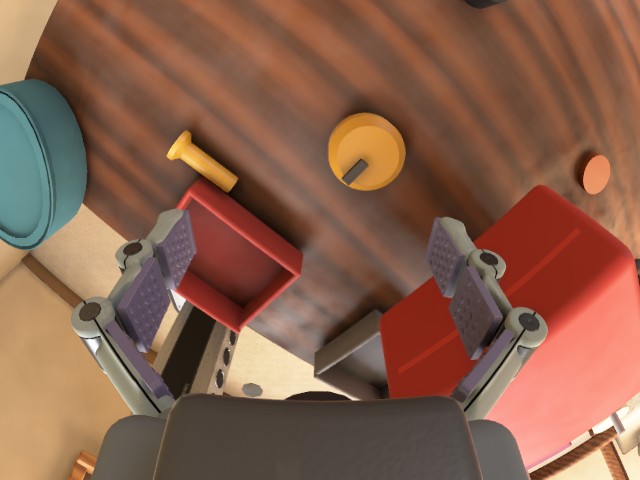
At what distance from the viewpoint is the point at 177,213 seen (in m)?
0.125

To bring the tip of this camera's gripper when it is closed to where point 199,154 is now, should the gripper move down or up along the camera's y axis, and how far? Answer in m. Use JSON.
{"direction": "up", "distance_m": 0.068}

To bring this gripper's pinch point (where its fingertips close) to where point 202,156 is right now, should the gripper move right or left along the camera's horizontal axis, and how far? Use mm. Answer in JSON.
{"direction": "left", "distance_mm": 94}

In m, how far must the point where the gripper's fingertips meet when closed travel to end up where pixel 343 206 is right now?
0.152

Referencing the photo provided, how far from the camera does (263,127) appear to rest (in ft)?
0.834

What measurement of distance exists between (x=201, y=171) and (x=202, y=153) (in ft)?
0.050

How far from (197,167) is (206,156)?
0.039ft

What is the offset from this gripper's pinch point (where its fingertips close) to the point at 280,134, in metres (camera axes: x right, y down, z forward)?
(-0.029, -0.085, 0.117)

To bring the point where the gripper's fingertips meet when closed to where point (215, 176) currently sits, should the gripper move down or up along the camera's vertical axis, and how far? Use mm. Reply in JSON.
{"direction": "up", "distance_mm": 50}

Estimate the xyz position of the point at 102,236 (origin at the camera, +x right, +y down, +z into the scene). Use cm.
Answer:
(-104.5, -1.7, 131.2)

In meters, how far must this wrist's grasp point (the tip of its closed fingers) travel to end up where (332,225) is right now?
0.158

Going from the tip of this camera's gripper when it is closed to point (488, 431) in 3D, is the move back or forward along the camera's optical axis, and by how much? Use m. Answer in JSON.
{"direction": "back", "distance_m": 0.096}

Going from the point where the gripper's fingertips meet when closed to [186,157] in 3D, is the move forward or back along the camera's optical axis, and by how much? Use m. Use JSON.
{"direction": "forward", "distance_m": 0.106}

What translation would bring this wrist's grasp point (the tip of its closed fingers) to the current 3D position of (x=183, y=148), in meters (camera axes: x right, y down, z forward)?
(-0.108, -0.072, 0.101)

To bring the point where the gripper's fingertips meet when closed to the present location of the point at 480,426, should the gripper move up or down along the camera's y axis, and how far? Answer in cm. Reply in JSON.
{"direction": "down", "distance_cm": 3.6}

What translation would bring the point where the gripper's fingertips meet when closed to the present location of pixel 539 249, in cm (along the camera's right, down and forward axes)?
(14.0, 0.9, 2.9)

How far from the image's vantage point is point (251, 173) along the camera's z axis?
27.4 cm

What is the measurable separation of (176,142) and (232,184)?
0.060m

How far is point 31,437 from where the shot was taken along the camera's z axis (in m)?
0.838

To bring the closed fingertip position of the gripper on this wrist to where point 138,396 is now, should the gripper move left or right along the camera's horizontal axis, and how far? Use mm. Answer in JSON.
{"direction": "left", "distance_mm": 41}
